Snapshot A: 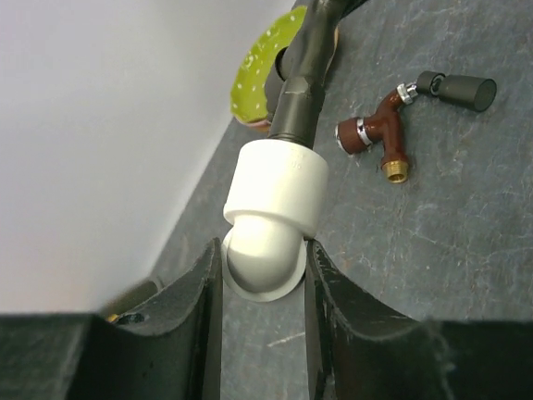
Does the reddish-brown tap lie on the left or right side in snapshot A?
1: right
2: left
1
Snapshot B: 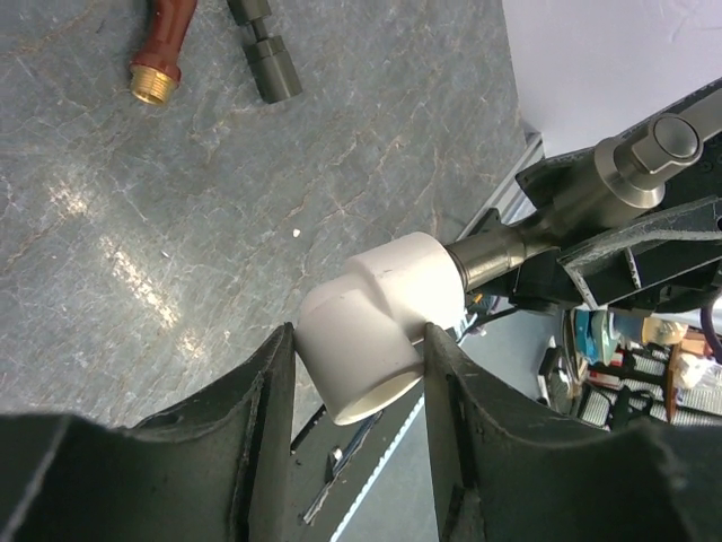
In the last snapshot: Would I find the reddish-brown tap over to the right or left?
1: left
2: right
1
